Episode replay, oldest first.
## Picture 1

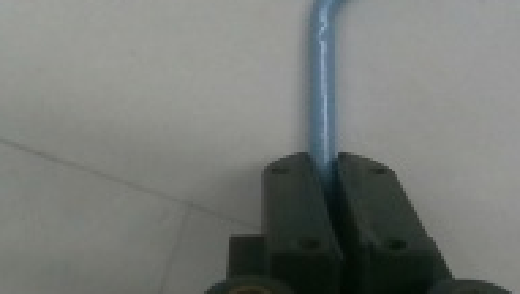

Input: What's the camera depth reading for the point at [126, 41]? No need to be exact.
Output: roughly 11 cm
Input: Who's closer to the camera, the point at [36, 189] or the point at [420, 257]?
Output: the point at [420, 257]
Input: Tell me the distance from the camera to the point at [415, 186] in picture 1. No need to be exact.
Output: roughly 11 cm
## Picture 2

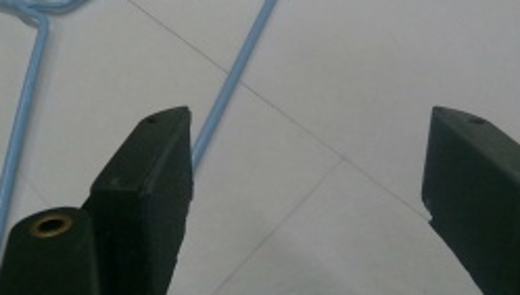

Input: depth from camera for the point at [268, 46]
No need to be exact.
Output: roughly 21 cm
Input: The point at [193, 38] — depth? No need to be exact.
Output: roughly 22 cm
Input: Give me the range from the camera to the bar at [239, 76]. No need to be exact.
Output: roughly 20 cm
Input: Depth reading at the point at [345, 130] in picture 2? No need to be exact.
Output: roughly 19 cm
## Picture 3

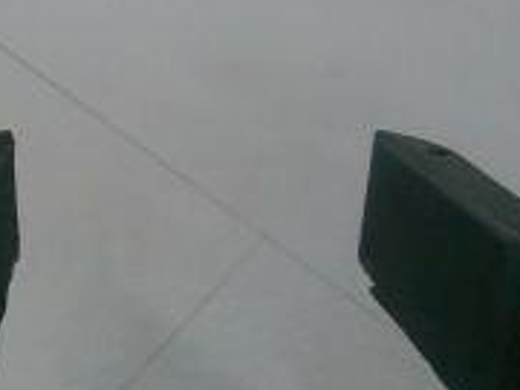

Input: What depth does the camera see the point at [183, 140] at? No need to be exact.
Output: roughly 21 cm
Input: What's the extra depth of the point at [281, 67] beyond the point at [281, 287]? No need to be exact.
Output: roughly 4 cm
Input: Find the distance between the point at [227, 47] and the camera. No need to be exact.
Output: roughly 23 cm
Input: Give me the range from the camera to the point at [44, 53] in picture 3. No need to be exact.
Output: roughly 22 cm
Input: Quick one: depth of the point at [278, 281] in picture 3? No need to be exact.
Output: roughly 18 cm
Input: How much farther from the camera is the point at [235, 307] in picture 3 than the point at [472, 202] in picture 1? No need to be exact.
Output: 7 cm
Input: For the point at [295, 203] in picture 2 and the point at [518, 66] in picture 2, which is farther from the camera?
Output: the point at [518, 66] in picture 2
